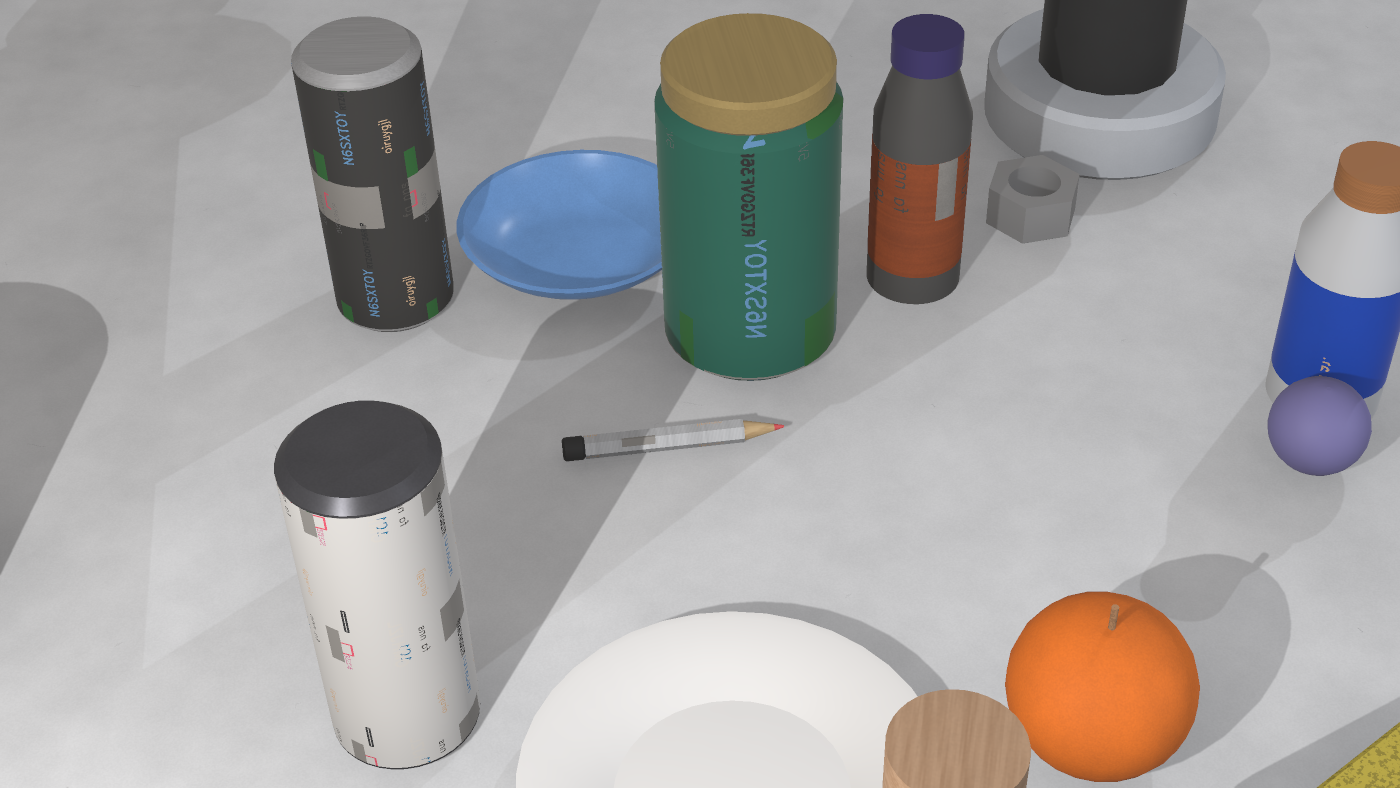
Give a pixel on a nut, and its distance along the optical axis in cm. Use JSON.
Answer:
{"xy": [1032, 199], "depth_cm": 89.9}

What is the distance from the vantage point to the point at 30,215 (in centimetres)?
94.2

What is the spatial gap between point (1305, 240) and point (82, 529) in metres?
0.50

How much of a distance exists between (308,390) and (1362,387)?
44.1 cm

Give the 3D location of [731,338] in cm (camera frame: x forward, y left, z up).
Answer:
(81.7, -1.3, 2.3)

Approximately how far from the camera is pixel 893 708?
0.69 m

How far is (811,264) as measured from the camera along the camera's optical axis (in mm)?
802

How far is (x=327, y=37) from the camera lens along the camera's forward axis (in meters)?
0.80

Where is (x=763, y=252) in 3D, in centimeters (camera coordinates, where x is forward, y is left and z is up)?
(78.6, -2.6, 5.7)

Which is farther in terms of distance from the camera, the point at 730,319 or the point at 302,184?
the point at 302,184

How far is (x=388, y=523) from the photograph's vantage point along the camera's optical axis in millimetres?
606

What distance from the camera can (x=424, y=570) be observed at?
62.9 centimetres

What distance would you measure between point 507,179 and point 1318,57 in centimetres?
43.2

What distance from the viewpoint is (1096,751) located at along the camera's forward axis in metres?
0.65

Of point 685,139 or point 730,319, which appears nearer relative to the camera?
point 685,139

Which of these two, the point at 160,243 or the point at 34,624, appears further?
the point at 160,243

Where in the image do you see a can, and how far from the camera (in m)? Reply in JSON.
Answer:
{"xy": [375, 171], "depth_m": 0.808}

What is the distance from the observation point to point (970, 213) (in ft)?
3.04

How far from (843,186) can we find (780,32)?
6.79 inches
